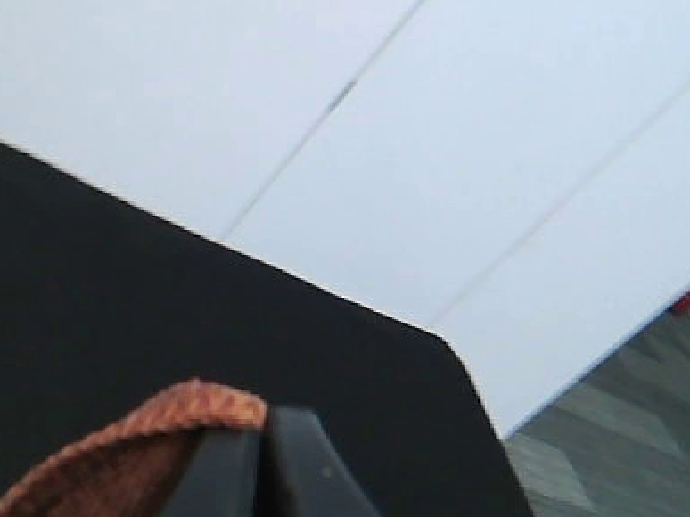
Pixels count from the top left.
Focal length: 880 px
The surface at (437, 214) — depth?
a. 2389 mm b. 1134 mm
b
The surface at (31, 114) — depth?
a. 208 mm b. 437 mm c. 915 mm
c
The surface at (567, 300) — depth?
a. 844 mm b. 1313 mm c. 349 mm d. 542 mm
b
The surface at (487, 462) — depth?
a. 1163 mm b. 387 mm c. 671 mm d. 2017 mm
a
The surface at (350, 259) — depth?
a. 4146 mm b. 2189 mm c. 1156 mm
c
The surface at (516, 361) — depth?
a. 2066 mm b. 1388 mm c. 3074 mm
b
